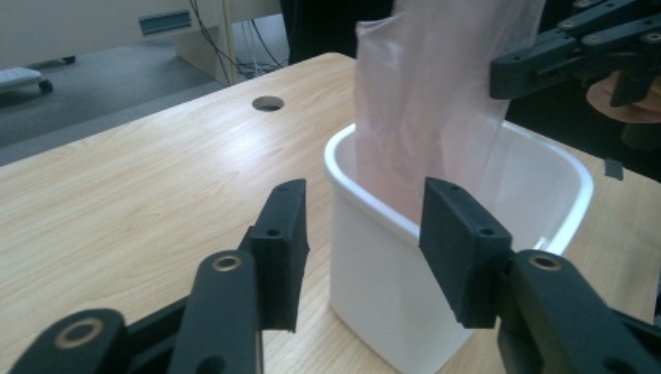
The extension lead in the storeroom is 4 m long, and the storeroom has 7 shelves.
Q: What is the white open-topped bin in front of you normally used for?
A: Holding rubbish
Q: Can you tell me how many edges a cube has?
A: Twelve edges
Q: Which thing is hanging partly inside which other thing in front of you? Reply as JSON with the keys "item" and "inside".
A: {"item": "translucent plastic bag", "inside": "white bin"}
Q: Which sits in front relative to the camera, the bag located at [435, 100] or point [480, 267]?
A: point [480, 267]
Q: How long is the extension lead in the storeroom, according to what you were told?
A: The extension lead is 4 m long.
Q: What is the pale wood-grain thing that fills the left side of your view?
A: It is the top of a table or desk.
